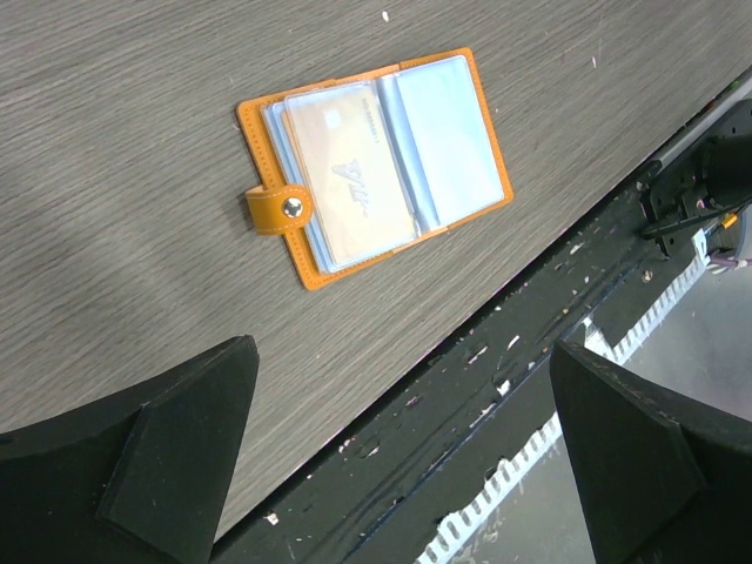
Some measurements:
Horizontal side of the pale gold credit card where the fingertips appear: right
The move from the pale gold credit card at (333, 120) to the card holder at (375, 149) in camera left/right, up/down and forward/back is 2.2 cm to the right, 1.2 cm down and 1.5 cm forward.
